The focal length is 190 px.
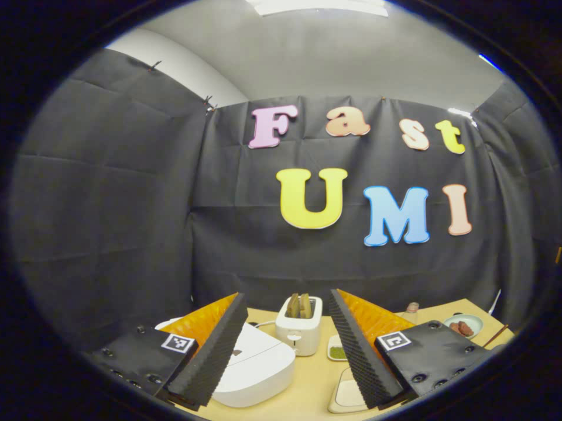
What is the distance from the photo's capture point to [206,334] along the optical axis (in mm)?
77

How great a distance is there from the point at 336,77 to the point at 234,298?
2.643 meters

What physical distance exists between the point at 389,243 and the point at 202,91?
1.312 m

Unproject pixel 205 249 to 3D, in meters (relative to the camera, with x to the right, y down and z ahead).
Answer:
(-0.339, 0.200, 0.776)

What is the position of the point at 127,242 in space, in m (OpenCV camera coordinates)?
(-0.496, 0.116, 0.447)

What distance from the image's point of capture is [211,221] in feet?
2.606

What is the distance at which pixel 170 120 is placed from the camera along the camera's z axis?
60.7cm

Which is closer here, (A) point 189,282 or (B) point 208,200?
(A) point 189,282

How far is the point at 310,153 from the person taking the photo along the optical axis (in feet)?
2.444

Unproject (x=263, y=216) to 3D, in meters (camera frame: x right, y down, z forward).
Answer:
(-0.069, 0.028, 0.746)

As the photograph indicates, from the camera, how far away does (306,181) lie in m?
0.738

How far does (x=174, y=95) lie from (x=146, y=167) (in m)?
0.426

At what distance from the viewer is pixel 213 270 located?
2.460 ft

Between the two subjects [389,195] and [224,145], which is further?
[224,145]

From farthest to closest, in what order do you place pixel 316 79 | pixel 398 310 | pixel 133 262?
pixel 316 79
pixel 398 310
pixel 133 262

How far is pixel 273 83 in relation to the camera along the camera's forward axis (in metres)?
1.973

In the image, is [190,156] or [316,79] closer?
[190,156]

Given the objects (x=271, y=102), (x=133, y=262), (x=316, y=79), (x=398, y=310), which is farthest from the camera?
(x=316, y=79)

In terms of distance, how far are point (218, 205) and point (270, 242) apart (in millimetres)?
305

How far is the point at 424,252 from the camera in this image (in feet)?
1.899

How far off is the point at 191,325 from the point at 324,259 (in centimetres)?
64.1

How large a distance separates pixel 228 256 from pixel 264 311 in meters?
0.309

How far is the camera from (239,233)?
75.9 centimetres
